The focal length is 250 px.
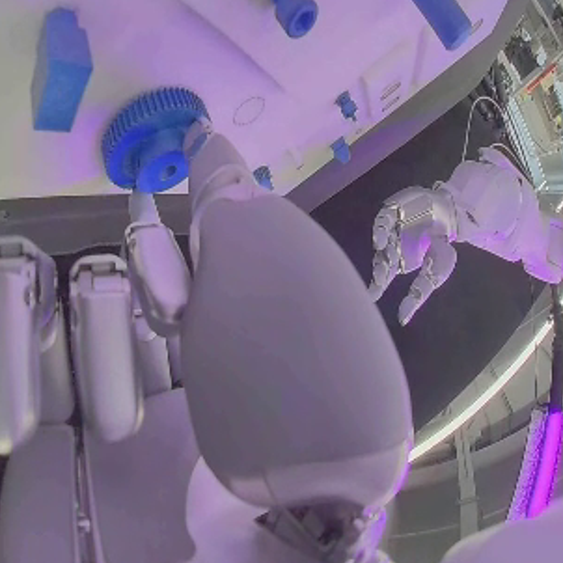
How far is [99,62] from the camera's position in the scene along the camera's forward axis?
2.34 inches

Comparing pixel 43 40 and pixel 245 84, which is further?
pixel 245 84

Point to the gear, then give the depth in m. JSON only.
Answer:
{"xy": [153, 140], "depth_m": 0.099}

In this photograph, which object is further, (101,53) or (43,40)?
(101,53)

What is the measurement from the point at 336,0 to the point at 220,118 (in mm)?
87

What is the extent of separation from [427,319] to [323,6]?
4.274 ft

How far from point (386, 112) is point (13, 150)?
1.200 feet

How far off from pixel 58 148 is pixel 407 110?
460mm

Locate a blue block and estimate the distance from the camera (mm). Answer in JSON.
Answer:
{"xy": [60, 66], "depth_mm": 35}

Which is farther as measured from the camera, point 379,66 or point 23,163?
point 379,66

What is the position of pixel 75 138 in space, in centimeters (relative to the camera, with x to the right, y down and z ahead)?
(-9.3, -5.2, 8.1)

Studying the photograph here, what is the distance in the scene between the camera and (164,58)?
0.078 metres

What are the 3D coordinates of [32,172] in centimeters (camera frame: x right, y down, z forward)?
(-12.0, -4.0, 7.6)

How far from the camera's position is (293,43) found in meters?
0.102

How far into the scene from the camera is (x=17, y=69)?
0.037 metres

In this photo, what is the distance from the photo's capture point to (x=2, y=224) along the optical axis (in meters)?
0.088

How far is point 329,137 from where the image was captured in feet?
0.926

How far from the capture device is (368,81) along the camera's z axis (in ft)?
0.617

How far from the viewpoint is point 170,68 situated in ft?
0.275
